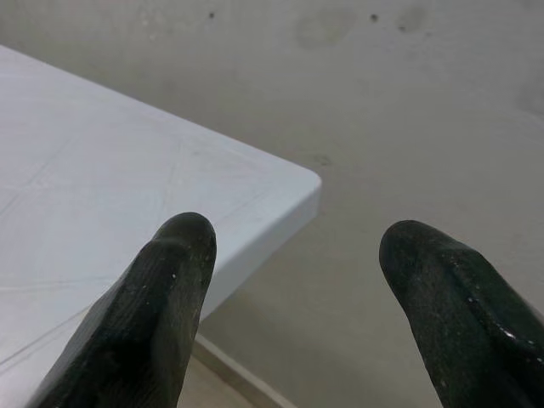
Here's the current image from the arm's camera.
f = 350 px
white table in frame - yes
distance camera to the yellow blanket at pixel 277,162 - no yellow blanket visible
